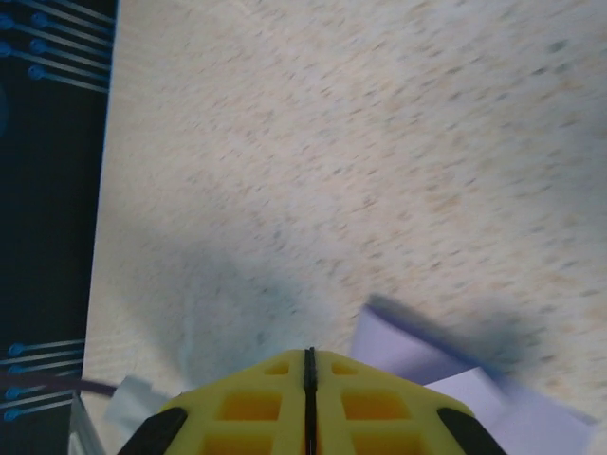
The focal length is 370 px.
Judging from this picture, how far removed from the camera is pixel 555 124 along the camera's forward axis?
0.13 m

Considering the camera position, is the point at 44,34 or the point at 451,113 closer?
the point at 451,113

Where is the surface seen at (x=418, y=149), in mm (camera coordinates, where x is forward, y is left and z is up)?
(171, -52, 38)

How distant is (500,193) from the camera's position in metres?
0.14

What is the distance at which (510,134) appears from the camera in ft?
0.47

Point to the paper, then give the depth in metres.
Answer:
(447,375), 0.155 metres

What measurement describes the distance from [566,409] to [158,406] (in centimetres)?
17.7

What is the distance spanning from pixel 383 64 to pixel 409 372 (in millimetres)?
150

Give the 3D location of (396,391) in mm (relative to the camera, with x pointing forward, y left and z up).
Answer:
(68, -17, -30)

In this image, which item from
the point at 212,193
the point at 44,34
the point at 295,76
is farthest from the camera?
the point at 44,34

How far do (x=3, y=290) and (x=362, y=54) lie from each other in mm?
646

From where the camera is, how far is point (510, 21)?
0.14m

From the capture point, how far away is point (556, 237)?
0.13 meters

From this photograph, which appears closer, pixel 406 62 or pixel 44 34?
pixel 406 62

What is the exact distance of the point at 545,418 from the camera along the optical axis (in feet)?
0.42

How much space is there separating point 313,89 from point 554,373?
0.19 meters

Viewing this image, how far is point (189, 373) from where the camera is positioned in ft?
1.08

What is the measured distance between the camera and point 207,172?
32.1cm
